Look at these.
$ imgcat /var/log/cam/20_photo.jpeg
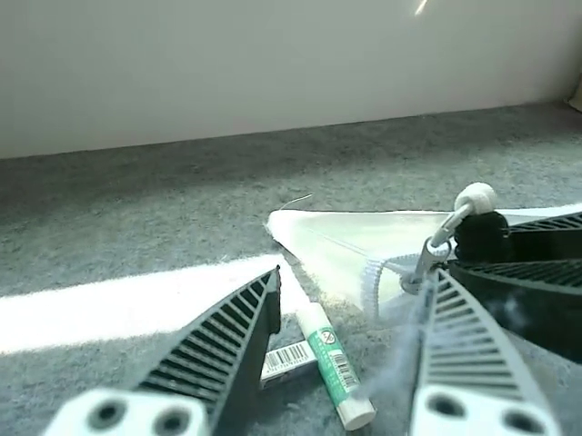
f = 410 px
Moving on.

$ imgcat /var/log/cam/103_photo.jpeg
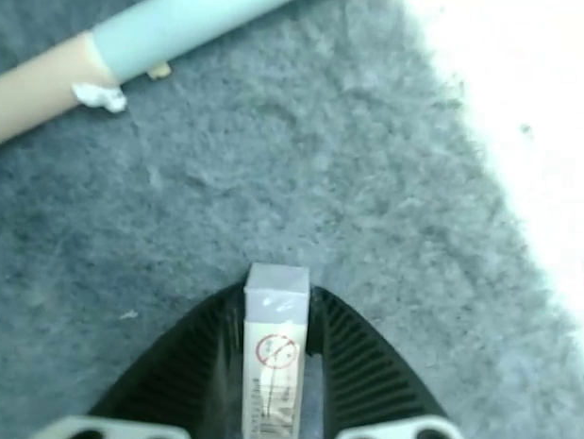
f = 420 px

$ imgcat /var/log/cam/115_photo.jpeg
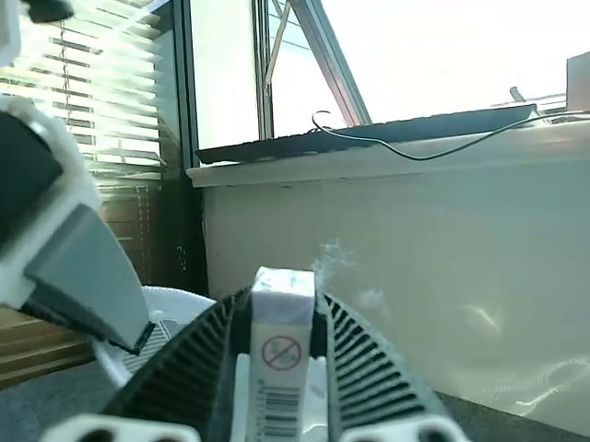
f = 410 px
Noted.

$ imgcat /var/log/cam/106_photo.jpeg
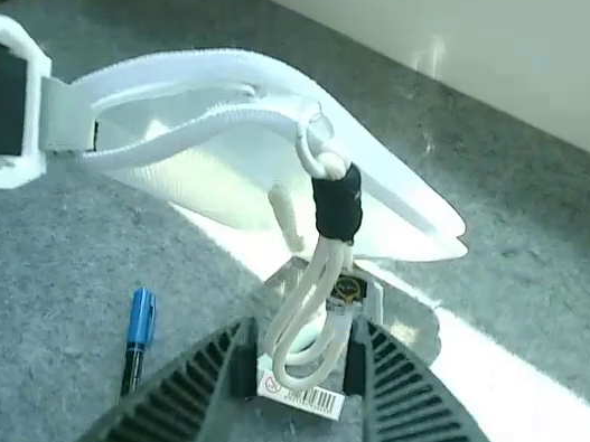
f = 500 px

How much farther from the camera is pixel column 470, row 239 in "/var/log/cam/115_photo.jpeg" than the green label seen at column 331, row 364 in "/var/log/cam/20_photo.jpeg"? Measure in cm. 15.8 centimeters.
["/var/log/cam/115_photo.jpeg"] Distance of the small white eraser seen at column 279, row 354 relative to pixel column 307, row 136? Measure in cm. 38.7 centimeters.
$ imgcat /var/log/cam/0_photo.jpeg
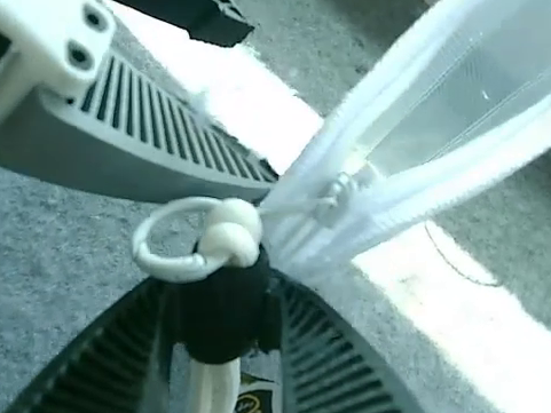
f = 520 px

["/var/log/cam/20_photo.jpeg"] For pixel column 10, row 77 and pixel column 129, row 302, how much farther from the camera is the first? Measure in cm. 10.3 centimeters.
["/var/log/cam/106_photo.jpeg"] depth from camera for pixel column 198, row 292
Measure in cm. 35.9 centimeters.
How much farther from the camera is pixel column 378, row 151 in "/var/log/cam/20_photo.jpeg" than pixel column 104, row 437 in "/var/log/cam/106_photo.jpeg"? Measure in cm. 40.4 centimeters.
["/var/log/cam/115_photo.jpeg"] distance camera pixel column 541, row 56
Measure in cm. 71.4 centimeters.
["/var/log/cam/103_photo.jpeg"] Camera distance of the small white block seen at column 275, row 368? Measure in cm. 11.0 centimeters.
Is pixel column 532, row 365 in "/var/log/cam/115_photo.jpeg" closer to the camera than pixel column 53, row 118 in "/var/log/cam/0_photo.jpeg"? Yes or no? No.
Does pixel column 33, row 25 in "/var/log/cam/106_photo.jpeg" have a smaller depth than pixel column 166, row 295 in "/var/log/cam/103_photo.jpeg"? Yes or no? No.
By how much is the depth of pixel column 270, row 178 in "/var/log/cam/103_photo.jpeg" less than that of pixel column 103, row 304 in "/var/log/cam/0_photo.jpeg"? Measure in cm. 15.8 centimeters.
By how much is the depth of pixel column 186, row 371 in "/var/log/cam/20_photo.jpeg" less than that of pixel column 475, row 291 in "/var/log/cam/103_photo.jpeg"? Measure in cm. 2.9 centimeters.
